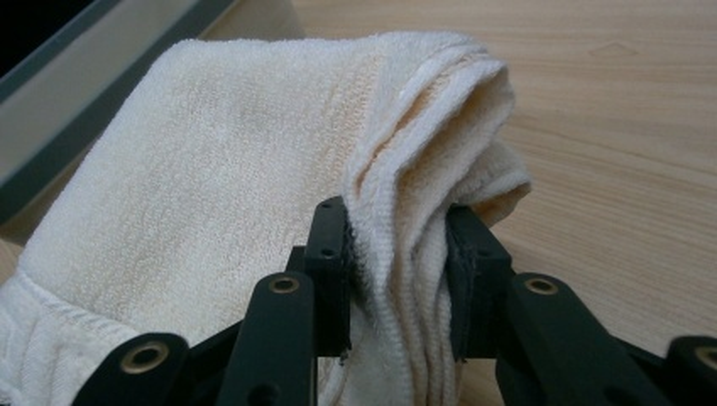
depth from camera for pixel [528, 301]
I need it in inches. 2.5 in from the camera.
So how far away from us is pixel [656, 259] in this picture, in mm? Around 134 mm.
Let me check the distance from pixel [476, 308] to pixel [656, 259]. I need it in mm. Roughly 108 mm in a straight line.
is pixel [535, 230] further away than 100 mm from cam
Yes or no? yes
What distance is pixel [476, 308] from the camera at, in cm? Pixel [476, 308] sits about 7.1 cm away.
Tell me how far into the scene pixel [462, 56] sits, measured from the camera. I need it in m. About 0.077 m.
